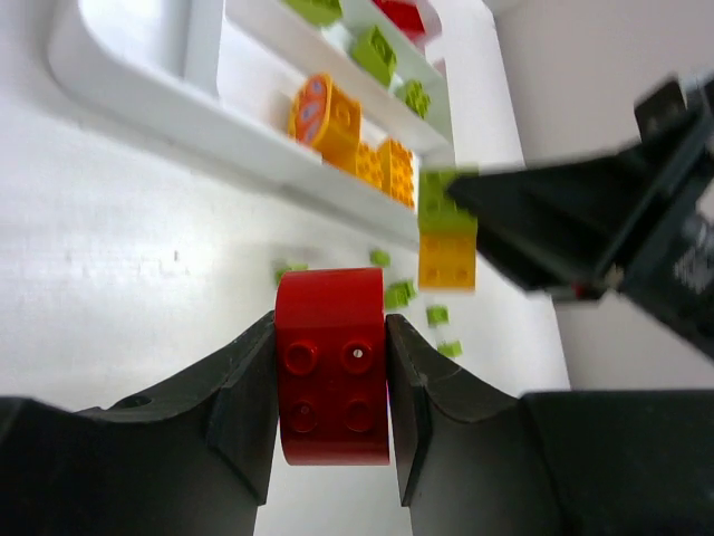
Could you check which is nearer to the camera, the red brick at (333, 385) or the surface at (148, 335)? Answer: the red brick at (333, 385)
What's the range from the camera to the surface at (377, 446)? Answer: 0.127 m
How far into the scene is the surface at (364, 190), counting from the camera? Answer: 0.300 m
